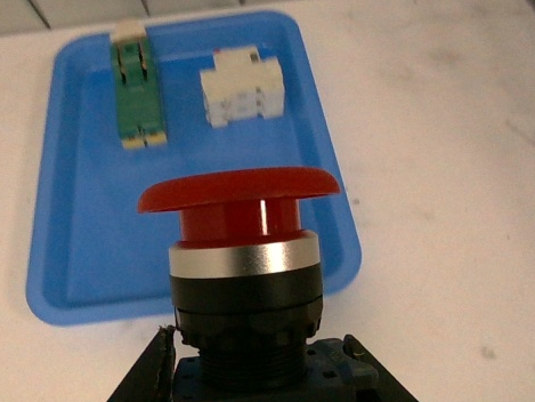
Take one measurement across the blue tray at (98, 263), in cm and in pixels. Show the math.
Physical size ≈ 26.2 cm
Edge pixels: (39, 186), (331, 145)
Size in pixels = sqrt((331 - 39)^2 + (186 - 145)^2) = 295 px
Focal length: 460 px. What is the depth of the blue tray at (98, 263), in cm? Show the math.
Distance from the camera = focal length * physical size / size in pixels = 460 * 26.2 / 295 = 40.9 cm
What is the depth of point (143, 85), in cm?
45.4
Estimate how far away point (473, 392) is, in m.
0.321
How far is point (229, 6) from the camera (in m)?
0.536
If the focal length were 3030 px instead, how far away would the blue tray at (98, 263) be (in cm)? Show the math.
Distance from the camera = focal length * physical size / size in pixels = 3030 * 26.2 / 295 = 269.1 cm
